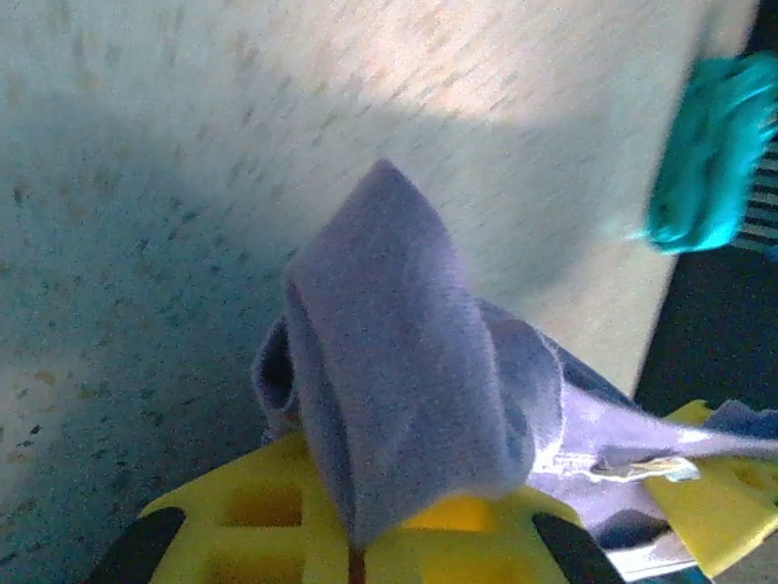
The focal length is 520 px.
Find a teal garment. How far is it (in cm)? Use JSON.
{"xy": [711, 156], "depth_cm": 38.1}
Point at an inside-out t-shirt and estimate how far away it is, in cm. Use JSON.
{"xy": [390, 343], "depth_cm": 6.4}
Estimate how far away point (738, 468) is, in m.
0.178
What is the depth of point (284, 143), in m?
0.118
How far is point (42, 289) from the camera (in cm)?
8.7
